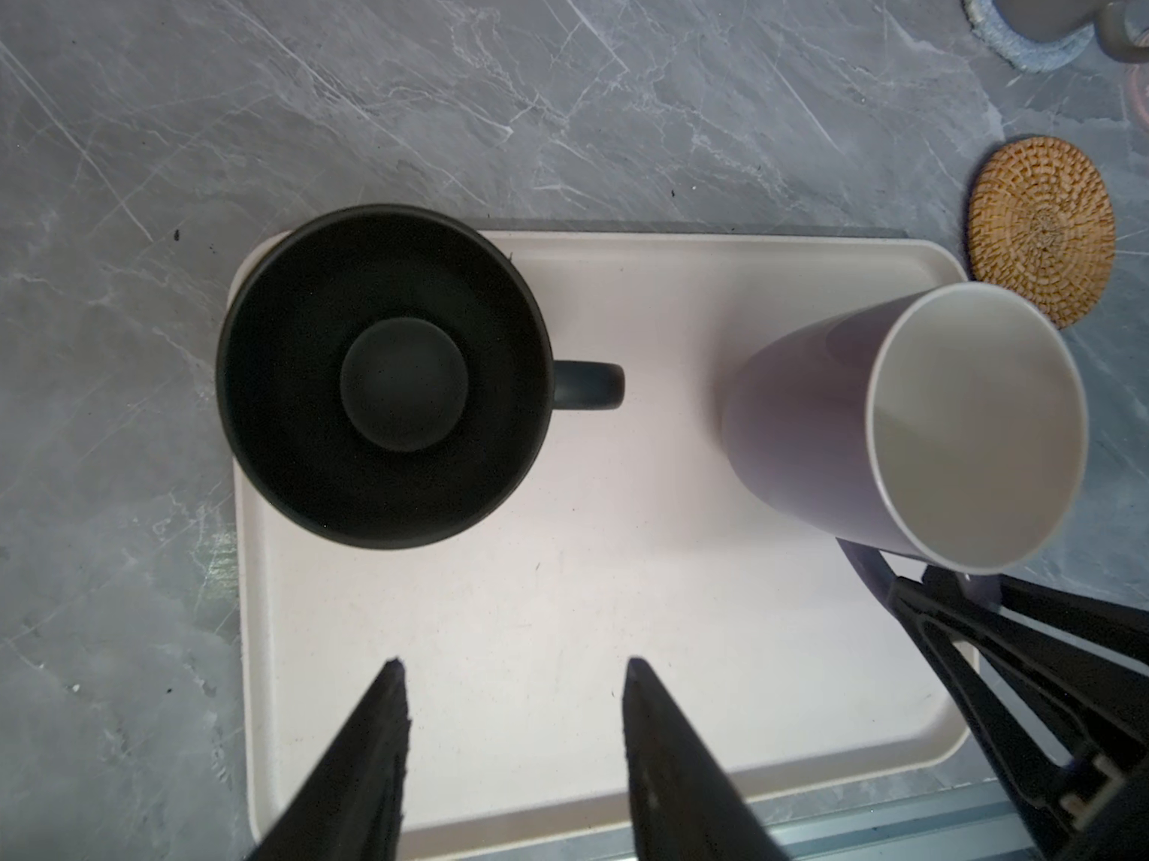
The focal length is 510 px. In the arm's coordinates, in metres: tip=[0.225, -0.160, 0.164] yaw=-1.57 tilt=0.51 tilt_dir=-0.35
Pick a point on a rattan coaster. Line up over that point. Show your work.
Rattan coaster: at (1042, 217)
Where the gripper would land: (451, 520)
Gap right in the image ≈ 0.348 m
Gap up in the image ≈ 0.154 m
Image right, in the arm's axes = (cos(yaw), sin(yaw)) = (cos(-1.57), sin(-1.57)) = (0.001, -1.000)
Image up, in the arm's axes = (-sin(yaw), cos(yaw)) = (1.000, 0.001)
Move = gap right × image right + gap up × image up = 0.348 × (0.001, -1.000) + 0.154 × (1.000, 0.001) = (0.154, -0.348) m
New position = tip + move = (0.225, -0.160) + (0.154, -0.348) = (0.379, -0.508) m
Length of the move = √(0.154² + (-0.348)²) = 0.381 m
Lined up to begin with (within 0.02 m)? 0.381 ≥ 0.02, so no
